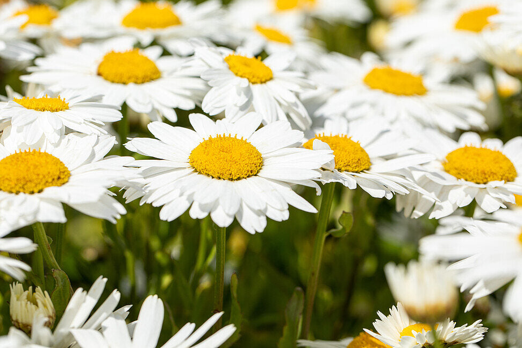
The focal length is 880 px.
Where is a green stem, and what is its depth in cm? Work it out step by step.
Position in the image: (317, 254)
Opposite edges: (303, 337), (329, 183)
Size in the image = sqrt((329 - 303)**2 + (337 - 183)**2) = 156 px
True size ~ 6.3 cm
Depth = focal length * true size / size in the image = 880 * 6.3 / 156 = 35.5 cm
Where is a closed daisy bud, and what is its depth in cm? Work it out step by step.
Position in the image: (423, 290)
Opposite edges: (385, 265), (455, 310)
Size in the image = sqrt((455 - 385)**2 + (310 - 265)**2) = 83 px
True size ~ 2.9 cm
Depth = focal length * true size / size in the image = 880 * 2.9 / 83 = 30.7 cm
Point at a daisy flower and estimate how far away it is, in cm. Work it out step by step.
Position in the image: (227, 171)
Opposite edges: (135, 164), (319, 172)
Size in the image = sqrt((319 - 135)**2 + (172 - 164)**2) = 184 px
True size ~ 6.7 cm
Depth = focal length * true size / size in the image = 880 * 6.7 / 184 = 32.0 cm
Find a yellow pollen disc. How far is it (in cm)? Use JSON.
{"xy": [29, 172], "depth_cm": 30.2}
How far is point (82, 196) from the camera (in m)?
0.292
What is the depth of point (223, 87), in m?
0.371
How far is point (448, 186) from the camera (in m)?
0.365
